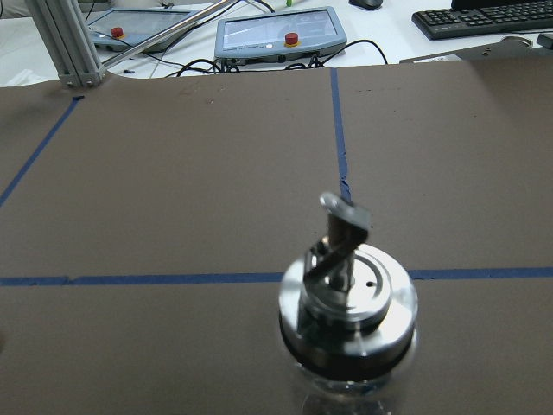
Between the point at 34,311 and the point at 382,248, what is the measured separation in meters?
0.316

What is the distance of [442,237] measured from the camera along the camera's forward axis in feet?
1.223

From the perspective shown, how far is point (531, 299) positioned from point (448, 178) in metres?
0.152

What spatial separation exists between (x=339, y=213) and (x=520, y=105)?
50.9cm

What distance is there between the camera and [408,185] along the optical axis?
426 millimetres

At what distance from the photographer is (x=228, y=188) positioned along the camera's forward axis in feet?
1.468

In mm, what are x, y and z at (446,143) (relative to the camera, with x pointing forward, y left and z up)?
(471, -199, 73)

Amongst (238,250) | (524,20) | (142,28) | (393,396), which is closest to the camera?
(393,396)

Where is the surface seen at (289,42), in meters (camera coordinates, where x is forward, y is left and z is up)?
(0.862, -0.025, 0.352)

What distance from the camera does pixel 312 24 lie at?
37.12 inches

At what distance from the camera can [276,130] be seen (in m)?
0.520

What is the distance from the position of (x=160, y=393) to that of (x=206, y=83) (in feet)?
1.545

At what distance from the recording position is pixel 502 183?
1.367 feet

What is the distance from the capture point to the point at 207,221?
1.354 feet

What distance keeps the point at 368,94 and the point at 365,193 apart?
8.05 inches

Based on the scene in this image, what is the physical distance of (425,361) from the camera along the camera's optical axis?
292mm

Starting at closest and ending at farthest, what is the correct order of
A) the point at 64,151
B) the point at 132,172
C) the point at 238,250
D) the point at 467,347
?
the point at 467,347, the point at 238,250, the point at 132,172, the point at 64,151

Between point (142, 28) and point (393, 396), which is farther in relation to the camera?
point (142, 28)

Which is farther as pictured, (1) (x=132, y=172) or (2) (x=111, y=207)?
(1) (x=132, y=172)

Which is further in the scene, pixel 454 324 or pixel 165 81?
pixel 165 81

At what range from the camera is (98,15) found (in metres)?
1.127

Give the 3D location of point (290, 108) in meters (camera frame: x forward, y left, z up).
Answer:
(0.555, -0.018, 0.136)

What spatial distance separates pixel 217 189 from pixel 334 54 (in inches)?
21.99
